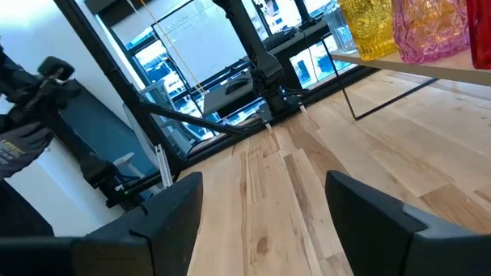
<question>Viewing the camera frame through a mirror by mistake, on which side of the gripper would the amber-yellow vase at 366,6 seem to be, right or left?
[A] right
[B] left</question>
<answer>[B] left</answer>
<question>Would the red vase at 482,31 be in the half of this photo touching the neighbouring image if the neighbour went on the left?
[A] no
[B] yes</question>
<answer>[A] no</answer>
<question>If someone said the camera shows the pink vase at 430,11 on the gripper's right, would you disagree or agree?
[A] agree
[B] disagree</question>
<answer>[A] agree</answer>
